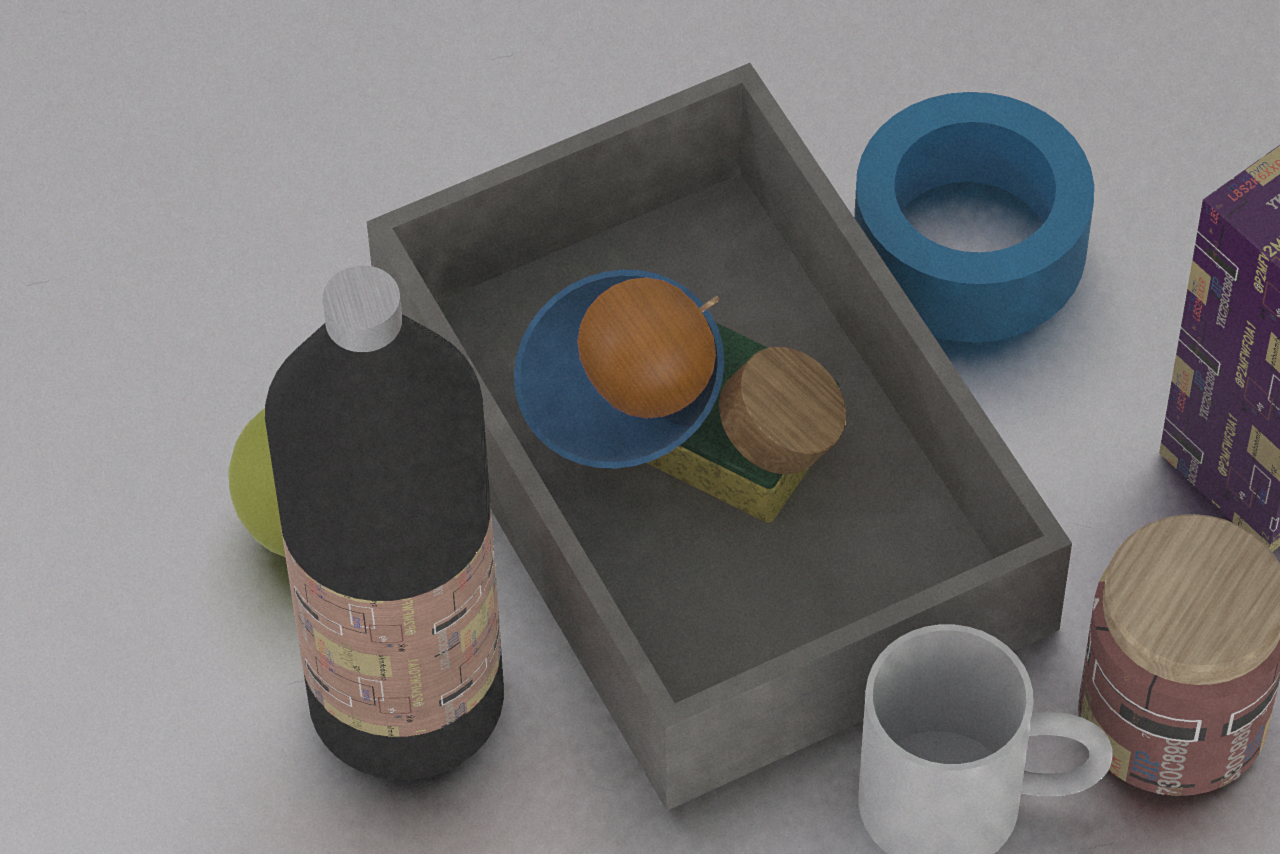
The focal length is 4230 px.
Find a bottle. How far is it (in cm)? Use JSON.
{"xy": [388, 534], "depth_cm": 170.0}
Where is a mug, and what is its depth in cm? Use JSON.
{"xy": [957, 721], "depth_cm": 187.0}
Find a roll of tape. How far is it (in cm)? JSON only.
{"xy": [996, 158], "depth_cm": 203.0}
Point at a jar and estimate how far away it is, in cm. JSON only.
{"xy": [1184, 654], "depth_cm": 177.6}
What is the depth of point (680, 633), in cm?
190.9
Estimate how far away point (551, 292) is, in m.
2.013
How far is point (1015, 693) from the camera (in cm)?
181.1
